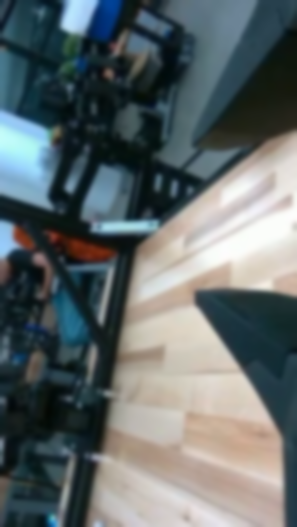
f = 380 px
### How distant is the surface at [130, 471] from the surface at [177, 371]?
around 7.0 inches

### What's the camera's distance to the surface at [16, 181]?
around 141.1 inches

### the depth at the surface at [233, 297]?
around 3.5 inches

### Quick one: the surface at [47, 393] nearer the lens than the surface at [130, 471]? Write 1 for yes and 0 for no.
0

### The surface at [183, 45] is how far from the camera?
around 135.7 inches

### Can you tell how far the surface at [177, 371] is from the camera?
around 19.9 inches

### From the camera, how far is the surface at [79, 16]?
around 124.0 inches

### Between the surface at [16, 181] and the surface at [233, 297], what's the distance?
around 150.1 inches

